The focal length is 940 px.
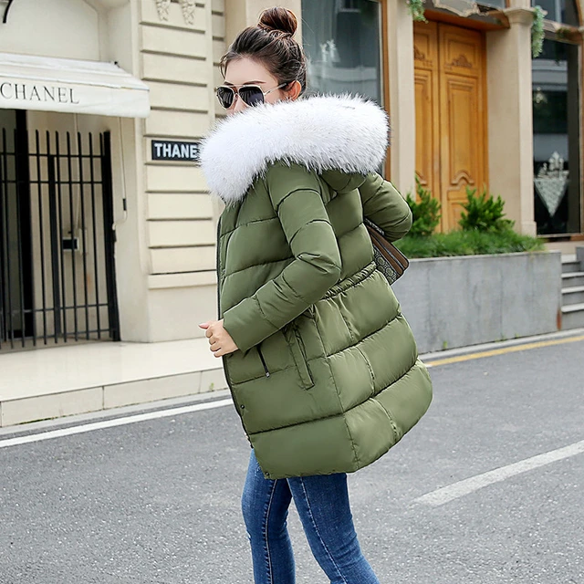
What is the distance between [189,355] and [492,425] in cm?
343

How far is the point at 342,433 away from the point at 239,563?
159 centimetres

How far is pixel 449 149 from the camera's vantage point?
15055 millimetres

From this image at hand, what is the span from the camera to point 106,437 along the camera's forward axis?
5.98 meters

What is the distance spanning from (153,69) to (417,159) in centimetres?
544

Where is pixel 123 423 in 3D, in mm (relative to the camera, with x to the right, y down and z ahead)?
(-1150, 900, 6391)

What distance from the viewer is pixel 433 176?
48.3 feet

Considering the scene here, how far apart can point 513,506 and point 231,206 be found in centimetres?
259

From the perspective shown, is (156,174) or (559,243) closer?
(156,174)

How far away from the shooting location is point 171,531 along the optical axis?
4098 mm

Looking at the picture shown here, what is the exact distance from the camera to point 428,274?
31.9ft

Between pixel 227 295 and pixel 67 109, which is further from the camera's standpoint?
pixel 67 109

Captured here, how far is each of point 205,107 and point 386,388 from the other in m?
8.46

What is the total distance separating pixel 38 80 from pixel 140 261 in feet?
7.33

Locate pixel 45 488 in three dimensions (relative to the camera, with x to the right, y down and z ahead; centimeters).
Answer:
(-128, 102, 485)

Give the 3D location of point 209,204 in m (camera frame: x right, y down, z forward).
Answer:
(-0.94, -0.99, 10.67)

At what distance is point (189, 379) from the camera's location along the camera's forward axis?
7.62 m

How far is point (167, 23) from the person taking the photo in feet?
33.5

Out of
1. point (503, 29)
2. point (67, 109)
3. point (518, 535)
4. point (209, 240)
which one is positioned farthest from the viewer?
point (503, 29)

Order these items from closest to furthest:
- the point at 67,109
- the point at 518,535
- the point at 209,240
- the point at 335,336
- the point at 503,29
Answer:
the point at 335,336 < the point at 518,535 < the point at 67,109 < the point at 209,240 < the point at 503,29

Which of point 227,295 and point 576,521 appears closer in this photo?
point 227,295

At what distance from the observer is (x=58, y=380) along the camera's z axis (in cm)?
741

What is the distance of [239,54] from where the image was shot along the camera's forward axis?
2480mm
